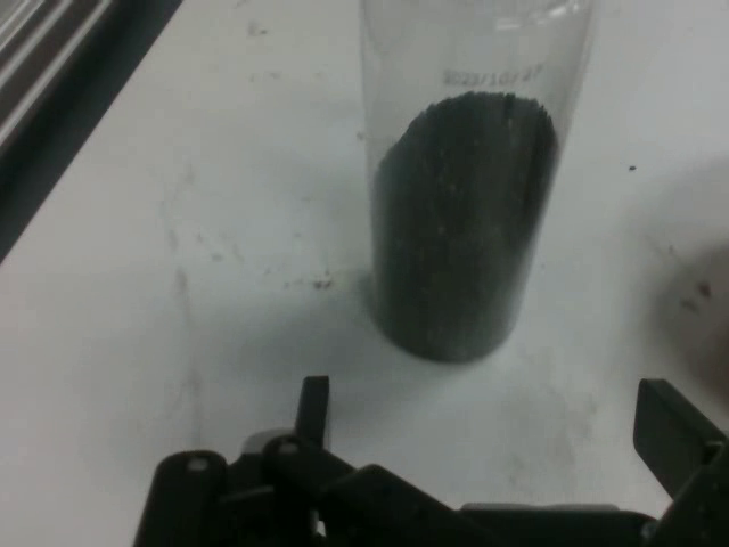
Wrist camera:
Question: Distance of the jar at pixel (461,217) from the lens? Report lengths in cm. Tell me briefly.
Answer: About 22.7 centimeters.

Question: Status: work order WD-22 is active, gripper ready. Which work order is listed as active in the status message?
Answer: The active work order is WD-22.

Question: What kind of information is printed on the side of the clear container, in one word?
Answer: Date

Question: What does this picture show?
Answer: A clear container partly filled with a dark material stands on a smudged white surface, with black gripper parts in the foreground.

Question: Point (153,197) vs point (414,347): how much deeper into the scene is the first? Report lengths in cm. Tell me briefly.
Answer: 6.6 centimeters more distance.

